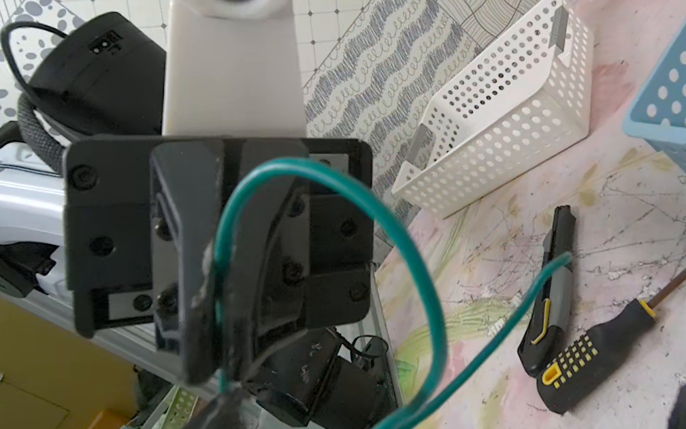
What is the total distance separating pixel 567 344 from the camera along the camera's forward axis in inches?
13.16

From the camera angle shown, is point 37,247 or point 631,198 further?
point 37,247

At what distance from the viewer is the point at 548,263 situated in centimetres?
38.1

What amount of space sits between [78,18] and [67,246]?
63.6cm

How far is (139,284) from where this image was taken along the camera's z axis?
18.9 cm

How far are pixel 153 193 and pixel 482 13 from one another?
69.4 centimetres

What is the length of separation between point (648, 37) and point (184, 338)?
528mm

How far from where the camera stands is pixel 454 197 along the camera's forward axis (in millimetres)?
601

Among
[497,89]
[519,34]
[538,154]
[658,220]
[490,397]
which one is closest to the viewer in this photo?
[658,220]

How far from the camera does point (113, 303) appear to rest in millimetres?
189

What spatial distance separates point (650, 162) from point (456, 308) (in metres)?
0.25

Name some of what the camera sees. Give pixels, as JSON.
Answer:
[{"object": "thin teal-green cable", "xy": [433, 309]}]

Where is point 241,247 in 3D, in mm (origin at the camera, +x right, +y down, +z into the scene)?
(-23, 7, 122)

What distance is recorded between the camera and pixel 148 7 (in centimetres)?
69.6

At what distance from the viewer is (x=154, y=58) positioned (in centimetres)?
24.3

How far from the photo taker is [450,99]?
0.72 metres

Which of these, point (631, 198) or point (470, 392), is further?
point (470, 392)

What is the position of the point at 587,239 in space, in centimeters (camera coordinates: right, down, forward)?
(21.4, 2.2, 37.0)
